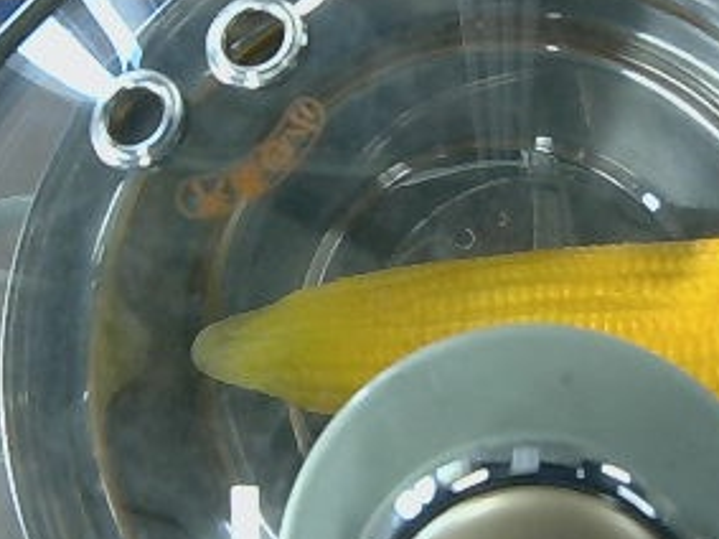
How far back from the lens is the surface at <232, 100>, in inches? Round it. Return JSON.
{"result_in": 9}

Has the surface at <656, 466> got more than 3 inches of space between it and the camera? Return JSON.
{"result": true}

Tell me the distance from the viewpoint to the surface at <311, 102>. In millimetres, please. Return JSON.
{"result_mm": 228}

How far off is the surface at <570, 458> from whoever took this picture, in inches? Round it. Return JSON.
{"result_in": 5}

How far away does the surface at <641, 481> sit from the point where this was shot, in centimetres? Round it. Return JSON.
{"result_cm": 14}

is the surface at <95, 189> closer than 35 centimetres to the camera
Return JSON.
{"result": true}

